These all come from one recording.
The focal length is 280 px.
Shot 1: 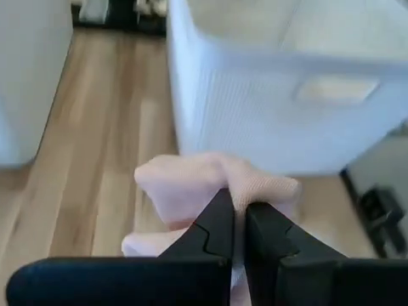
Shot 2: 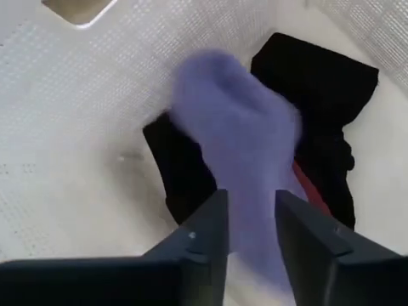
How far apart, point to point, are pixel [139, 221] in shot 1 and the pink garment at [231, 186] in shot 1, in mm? The distance is about 260 millimeters.
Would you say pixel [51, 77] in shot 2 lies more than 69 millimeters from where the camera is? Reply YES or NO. YES
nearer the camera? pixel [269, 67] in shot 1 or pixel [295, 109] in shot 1 Looks like pixel [269, 67] in shot 1.
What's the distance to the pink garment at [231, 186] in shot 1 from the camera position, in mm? 102 millimeters from the camera.
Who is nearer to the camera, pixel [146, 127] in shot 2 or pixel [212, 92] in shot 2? The nearer one is pixel [212, 92] in shot 2.
